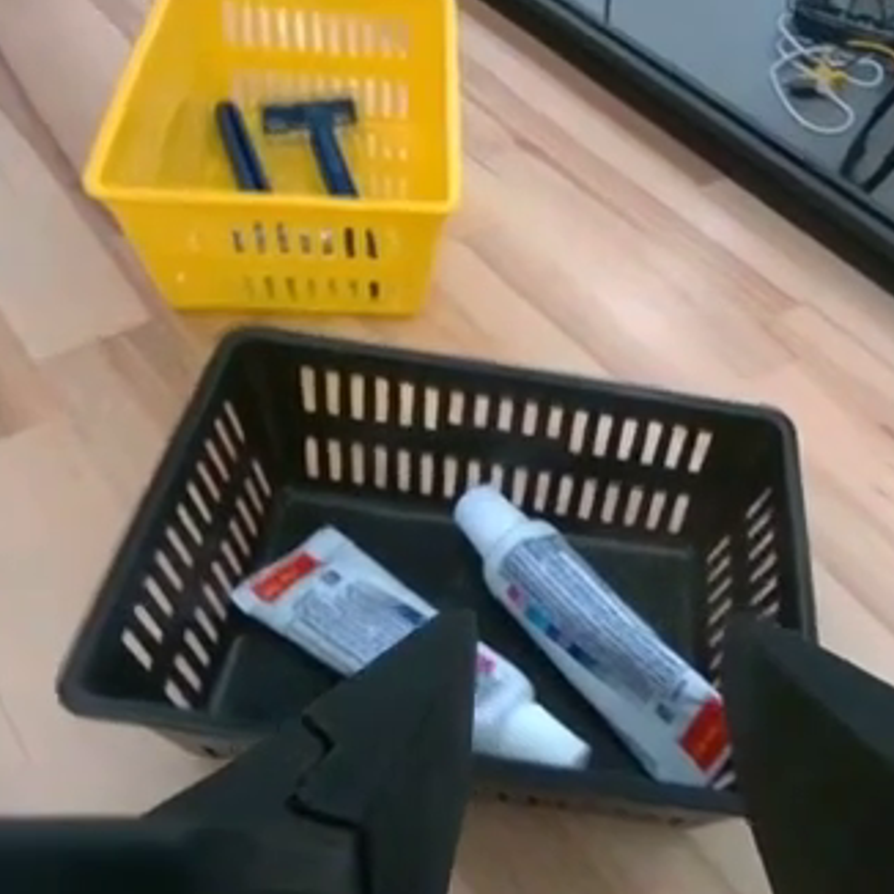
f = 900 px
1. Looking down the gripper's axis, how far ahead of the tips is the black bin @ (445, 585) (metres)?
~0.135 m
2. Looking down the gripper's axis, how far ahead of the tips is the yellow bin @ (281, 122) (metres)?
~0.302 m
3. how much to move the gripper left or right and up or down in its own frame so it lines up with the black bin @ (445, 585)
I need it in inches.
Left 1.4 in, then down 2.4 in
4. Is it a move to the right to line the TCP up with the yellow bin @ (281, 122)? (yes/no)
No
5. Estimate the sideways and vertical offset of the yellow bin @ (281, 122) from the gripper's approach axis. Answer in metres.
Left 0.115 m, then up 0.069 m
